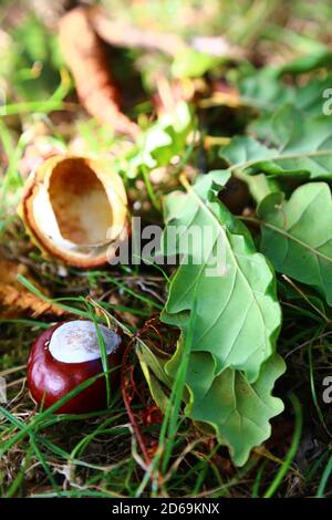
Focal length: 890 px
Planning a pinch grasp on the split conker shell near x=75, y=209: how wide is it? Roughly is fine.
42 mm

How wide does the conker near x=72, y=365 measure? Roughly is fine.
31 mm, roughly.

